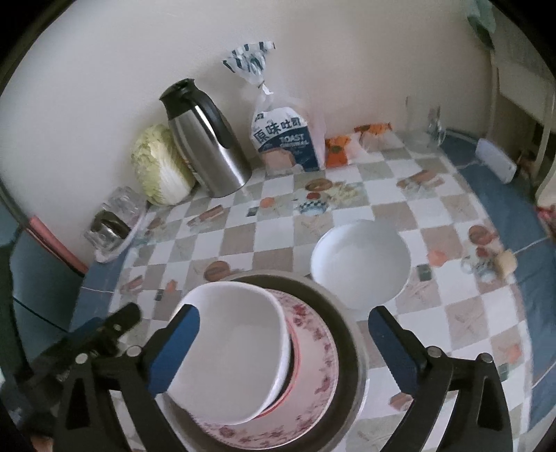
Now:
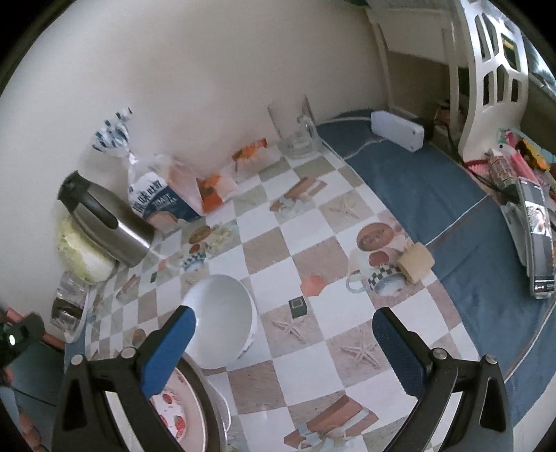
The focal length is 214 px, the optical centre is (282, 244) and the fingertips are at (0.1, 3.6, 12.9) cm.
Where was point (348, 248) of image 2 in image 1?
[462, 237]
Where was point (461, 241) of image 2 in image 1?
[531, 261]
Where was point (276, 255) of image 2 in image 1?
[406, 224]
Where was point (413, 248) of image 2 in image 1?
[504, 253]
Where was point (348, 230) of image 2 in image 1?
[462, 224]
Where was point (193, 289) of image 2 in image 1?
[337, 227]
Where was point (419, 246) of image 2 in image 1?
[508, 253]
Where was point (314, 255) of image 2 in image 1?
[437, 234]
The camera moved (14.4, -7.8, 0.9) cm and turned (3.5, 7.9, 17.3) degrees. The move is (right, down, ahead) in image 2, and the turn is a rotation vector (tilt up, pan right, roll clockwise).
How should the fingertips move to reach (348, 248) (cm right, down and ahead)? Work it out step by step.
In image 1: (462, 237)
Lens distortion: too large to triangulate
Estimated depth ≈ 27.4 cm
Right of the camera ≈ 8.8 cm
Down from the camera ≈ 0.4 cm
Offset = (right, down, depth) - fingertips = (8.8, 0.4, 27.4) - (0.1, 3.6, 12.9) = (8.7, -3.2, 14.5) cm
Would closing now pinch that exact spot? no
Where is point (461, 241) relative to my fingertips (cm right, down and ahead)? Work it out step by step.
In image 1: (531, 261)
Lens distortion: too large to triangulate
Estimated depth ≈ 21.2 cm
Right of the camera ≈ 24.1 cm
Down from the camera ≈ -0.4 cm
Offset = (right, down, depth) - fingertips = (24.1, -0.4, 21.2) - (0.1, 3.6, 12.9) = (24.0, -4.0, 8.3) cm
Would closing now pinch that exact spot? no
